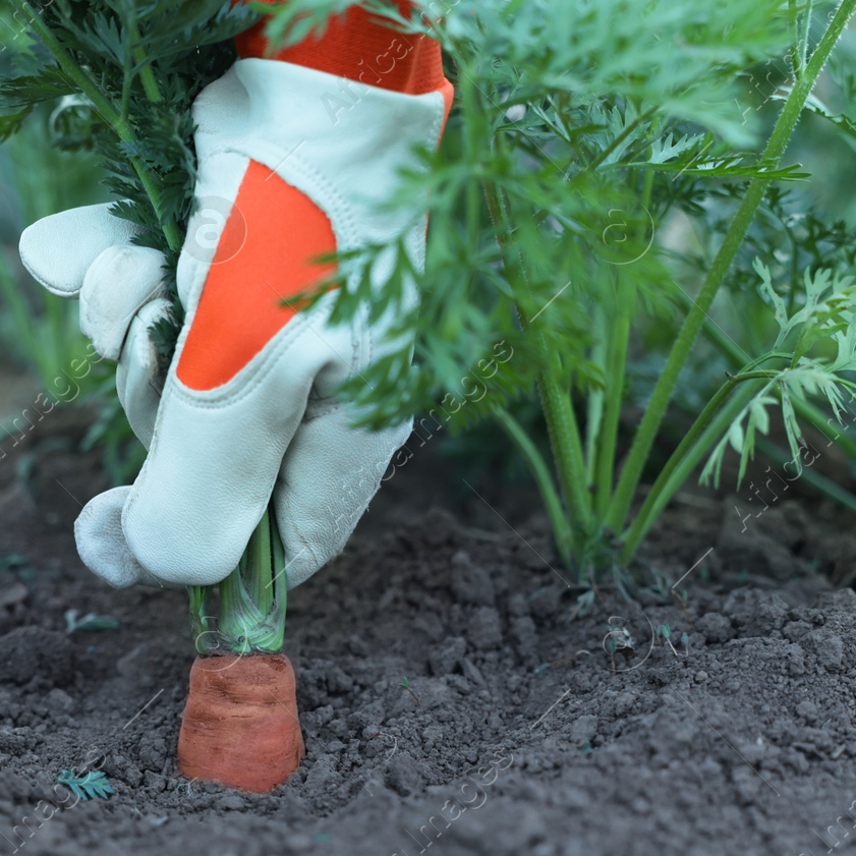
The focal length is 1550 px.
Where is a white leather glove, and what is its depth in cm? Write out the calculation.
Position in the image: (241, 326)
Edges: (177, 580), (315, 72)
Span in the image = √((315 - 177)² + (580 - 72)²) = 526 px
Physical span ≈ 14.1 cm
Depth = focal length · physical span / span in the image = 1550 · 14.1 / 526 = 41.5 cm
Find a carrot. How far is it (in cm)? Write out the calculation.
Position in the image: (241, 722)
Edges: (234, 787), (249, 653)
Span in the image = √((249 - 234)² + (787 - 653)²) = 135 px
Physical span ≈ 3.8 cm
Depth = focal length · physical span / span in the image = 1550 · 3.8 / 135 = 43.6 cm
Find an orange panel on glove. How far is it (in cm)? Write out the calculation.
Position in the image: (253, 277)
Edges: (201, 388), (296, 191)
Span in the image = √((296 - 201)² + (388 - 191)²) = 219 px
Physical span ≈ 5.8 cm
Depth = focal length · physical span / span in the image = 1550 · 5.8 / 219 = 41.1 cm
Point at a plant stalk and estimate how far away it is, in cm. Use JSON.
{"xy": [733, 241], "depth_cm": 47.6}
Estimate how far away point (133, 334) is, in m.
0.425
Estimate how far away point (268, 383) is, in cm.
40.3
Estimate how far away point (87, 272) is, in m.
0.430
